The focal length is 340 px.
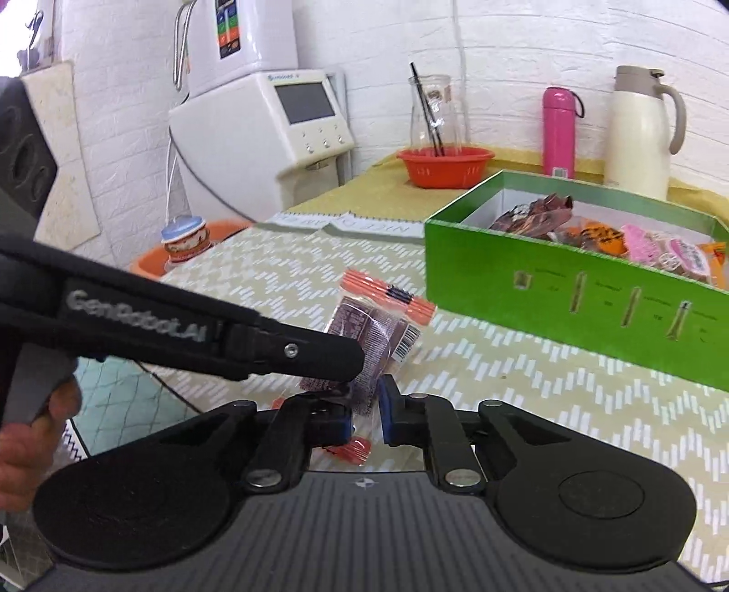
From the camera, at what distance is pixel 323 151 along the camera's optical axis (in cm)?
67.9

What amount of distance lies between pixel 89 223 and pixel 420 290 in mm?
916

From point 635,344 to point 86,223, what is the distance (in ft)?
3.570

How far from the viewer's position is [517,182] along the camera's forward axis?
0.357m

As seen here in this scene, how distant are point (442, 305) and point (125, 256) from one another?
94.7 cm

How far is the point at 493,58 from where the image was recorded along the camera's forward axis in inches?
20.70

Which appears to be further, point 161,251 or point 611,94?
point 161,251

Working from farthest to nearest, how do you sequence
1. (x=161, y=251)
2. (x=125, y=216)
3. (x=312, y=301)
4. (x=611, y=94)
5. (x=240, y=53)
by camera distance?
(x=125, y=216) → (x=161, y=251) → (x=240, y=53) → (x=611, y=94) → (x=312, y=301)

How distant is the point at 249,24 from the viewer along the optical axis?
1.698 feet

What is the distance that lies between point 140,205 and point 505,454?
106.8 centimetres

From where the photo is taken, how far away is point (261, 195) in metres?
0.708

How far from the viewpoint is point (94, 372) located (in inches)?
8.92

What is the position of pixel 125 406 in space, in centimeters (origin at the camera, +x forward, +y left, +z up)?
(19.2, 17.5, -8.0)

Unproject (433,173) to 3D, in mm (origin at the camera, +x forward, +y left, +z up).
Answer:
(551, -116, 212)

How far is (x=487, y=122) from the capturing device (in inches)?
23.96

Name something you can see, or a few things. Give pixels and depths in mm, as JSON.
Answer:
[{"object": "green box", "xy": [570, 301], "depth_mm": 186}, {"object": "white appliance", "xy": [283, 123], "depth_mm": 597}]

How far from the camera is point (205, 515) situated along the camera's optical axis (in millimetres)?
42

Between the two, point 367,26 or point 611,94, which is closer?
point 611,94
